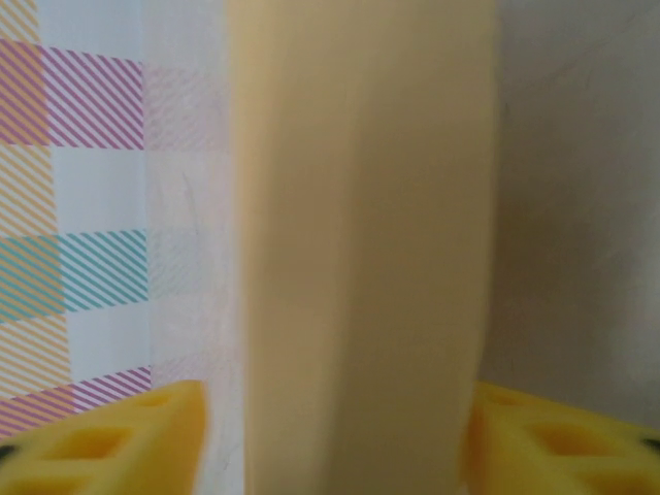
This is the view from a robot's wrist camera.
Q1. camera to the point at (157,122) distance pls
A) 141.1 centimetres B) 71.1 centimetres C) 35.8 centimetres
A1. C

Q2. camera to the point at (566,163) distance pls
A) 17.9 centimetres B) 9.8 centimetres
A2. B

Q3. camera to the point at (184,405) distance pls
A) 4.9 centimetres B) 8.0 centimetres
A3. B

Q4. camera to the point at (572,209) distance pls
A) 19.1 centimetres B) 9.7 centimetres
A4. B

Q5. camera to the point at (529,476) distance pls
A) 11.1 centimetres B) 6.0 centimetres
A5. B

